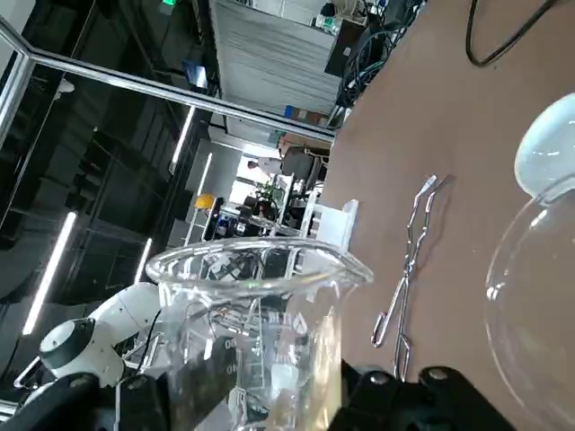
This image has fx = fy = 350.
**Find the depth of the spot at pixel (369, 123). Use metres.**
About 0.82 m.

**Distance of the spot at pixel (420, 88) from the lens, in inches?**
22 in.

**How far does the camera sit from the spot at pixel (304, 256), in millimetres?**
I'd estimate 140 mm.

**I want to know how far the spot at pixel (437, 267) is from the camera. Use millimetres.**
Close to 360 mm.

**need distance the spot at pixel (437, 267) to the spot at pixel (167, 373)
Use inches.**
Somewhere around 13 in.

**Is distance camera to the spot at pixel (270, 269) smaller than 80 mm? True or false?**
false

